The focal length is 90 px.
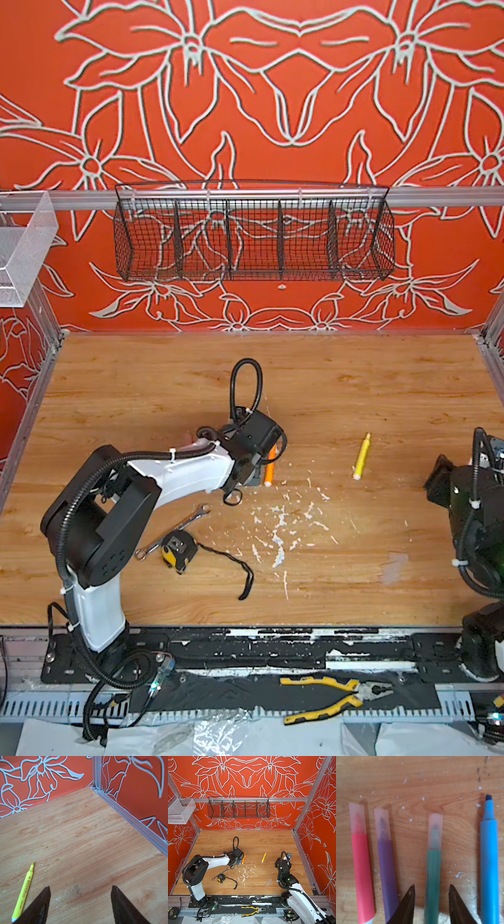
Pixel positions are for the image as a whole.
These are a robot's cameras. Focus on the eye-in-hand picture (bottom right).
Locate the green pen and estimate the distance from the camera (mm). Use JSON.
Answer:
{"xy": [433, 869], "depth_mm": 97}

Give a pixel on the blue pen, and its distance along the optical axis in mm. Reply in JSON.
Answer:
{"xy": [488, 857], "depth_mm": 84}

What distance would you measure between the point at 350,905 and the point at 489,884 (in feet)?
0.547

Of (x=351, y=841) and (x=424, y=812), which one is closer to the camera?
(x=424, y=812)

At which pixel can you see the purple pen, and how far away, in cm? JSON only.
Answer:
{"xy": [386, 866], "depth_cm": 11.1}

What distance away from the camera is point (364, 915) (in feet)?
0.373

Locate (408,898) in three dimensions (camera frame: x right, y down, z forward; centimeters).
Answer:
(-0.9, 4.4, 7.8)

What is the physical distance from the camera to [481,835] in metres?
0.090

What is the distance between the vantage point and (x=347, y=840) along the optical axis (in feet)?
0.456

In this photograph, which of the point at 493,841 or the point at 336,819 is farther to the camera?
the point at 336,819

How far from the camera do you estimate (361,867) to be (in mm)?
118

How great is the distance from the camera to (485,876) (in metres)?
0.085

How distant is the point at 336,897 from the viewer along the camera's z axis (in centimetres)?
14.0

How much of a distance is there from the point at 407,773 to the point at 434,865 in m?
0.110

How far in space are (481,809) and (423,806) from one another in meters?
0.065

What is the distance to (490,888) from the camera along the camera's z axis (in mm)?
83

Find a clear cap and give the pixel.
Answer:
(435, 831)

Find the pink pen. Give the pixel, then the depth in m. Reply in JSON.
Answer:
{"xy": [361, 865], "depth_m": 0.118}

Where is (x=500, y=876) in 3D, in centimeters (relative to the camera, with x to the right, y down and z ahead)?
(8.3, 3.5, 9.1)

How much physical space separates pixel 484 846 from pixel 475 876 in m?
0.032

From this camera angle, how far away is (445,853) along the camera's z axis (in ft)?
0.344

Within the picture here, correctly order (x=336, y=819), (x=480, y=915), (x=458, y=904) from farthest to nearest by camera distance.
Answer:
(x=336, y=819) > (x=480, y=915) > (x=458, y=904)
